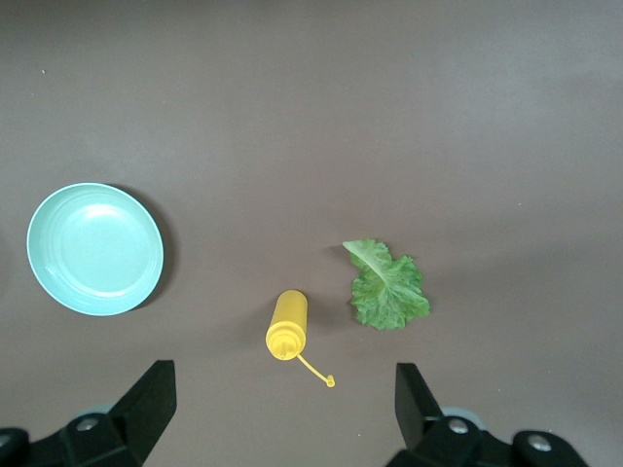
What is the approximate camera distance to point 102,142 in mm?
547

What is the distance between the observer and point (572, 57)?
529 millimetres

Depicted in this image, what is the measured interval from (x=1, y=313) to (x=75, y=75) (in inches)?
15.30

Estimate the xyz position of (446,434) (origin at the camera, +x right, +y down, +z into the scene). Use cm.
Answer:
(3.6, 5.4, 10.1)

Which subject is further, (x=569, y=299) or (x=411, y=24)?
(x=569, y=299)

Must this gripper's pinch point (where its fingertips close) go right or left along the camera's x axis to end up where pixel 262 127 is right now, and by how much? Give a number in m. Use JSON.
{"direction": "left", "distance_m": 0.064}

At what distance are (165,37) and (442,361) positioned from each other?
64.0 centimetres

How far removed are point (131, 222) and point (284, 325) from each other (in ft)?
0.945

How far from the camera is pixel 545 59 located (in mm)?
530

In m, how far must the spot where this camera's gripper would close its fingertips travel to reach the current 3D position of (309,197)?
0.413

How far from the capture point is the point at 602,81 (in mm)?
535

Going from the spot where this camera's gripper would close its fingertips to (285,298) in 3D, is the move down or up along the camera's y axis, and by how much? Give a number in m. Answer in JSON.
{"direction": "down", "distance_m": 0.033}

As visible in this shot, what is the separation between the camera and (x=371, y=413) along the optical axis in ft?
2.029

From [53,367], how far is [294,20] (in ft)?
2.142

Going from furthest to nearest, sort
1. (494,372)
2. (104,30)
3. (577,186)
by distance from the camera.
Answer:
(494,372) > (577,186) > (104,30)

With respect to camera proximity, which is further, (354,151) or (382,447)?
(382,447)

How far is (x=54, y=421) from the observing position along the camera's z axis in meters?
0.619

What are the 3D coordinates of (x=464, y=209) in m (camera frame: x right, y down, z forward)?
(0.226, -0.038, 0.564)

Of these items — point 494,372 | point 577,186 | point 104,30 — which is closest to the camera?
point 104,30

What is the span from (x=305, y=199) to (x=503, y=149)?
0.301 meters

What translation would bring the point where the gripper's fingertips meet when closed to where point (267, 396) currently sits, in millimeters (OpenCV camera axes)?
(-66, 204, 449)

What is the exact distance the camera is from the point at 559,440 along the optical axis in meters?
0.096

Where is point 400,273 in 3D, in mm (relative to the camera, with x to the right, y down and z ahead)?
(131, 58, 569)

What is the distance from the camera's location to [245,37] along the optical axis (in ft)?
1.718

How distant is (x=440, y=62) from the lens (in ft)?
1.739

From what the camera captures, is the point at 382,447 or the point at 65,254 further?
the point at 382,447

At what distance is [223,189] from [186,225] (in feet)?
0.260
